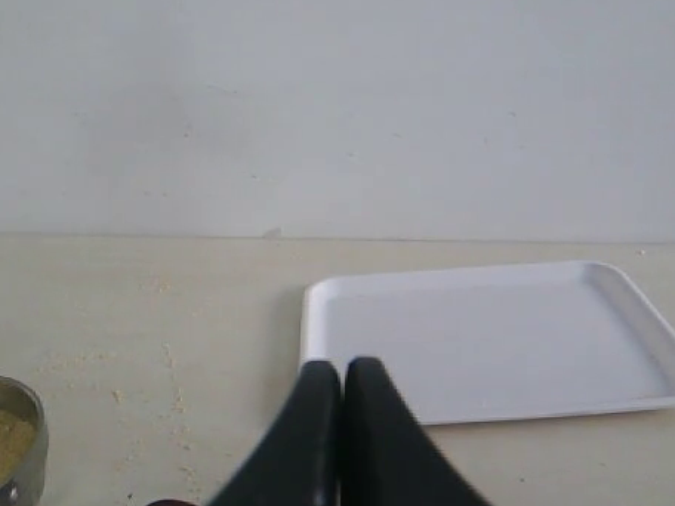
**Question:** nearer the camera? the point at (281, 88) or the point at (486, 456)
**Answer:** The point at (486, 456).

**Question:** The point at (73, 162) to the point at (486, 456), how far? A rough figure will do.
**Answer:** 52 centimetres.

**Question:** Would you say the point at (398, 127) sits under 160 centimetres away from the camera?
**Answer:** Yes.

